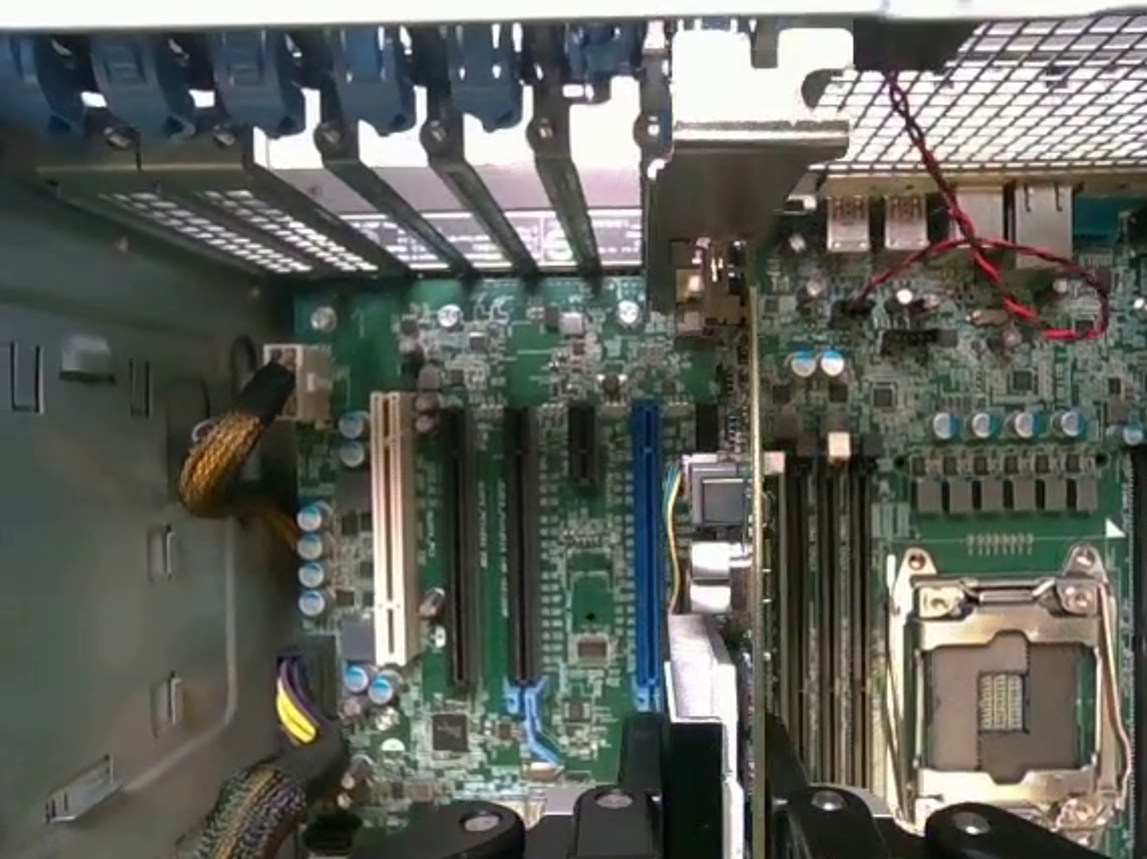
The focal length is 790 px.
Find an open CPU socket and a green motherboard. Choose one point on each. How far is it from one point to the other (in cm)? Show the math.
Open CPU socket: pixel (999, 699), depth ≈ 26.0 cm
Green motherboard: pixel (584, 636), depth ≈ 26.1 cm
Offset across the image ≈ 13.8 cm
Depth offset = 26.1 - 26.0 = 0.1 cm
Total distance = sqrt(offset across the image^2 + depth offset^2) = sqrt(13.8^2 + 0.1^2) = 13.8 cm
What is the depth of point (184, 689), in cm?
21.0
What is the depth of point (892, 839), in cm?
9.2
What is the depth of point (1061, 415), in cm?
25.2
